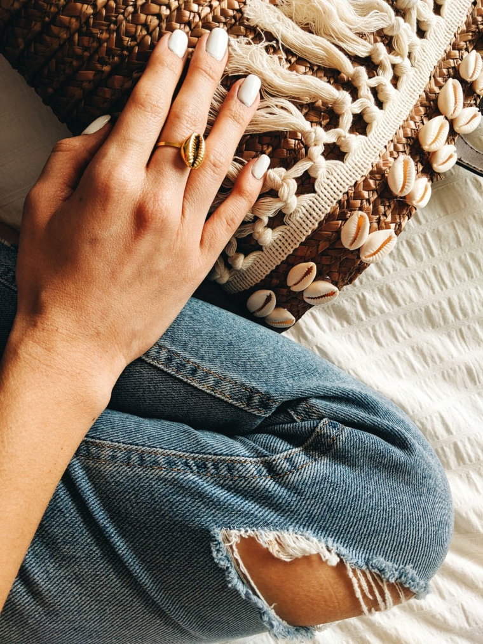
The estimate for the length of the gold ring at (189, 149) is 23 millimetres.
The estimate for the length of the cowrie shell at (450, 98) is 21 millimetres.
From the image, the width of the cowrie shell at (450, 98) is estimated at 13 millimetres.
